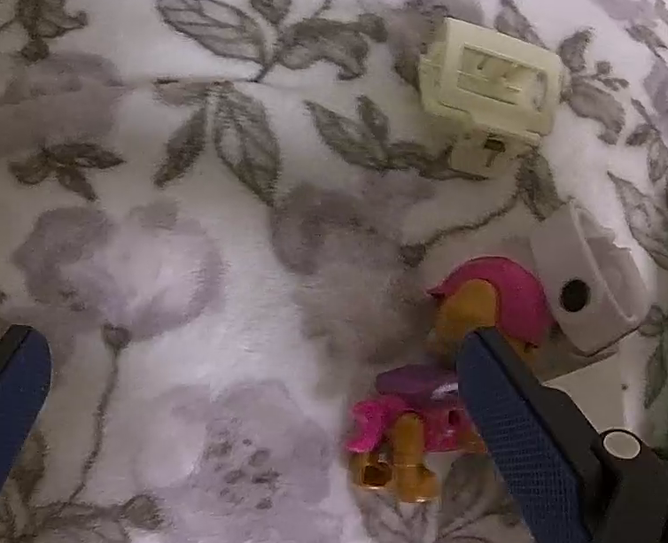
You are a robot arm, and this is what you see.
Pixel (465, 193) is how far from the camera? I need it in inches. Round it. about 8 in
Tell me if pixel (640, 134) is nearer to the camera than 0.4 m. yes
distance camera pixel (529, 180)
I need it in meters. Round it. about 0.21 m
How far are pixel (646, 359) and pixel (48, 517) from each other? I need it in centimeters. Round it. about 23 cm
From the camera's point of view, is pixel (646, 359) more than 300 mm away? no
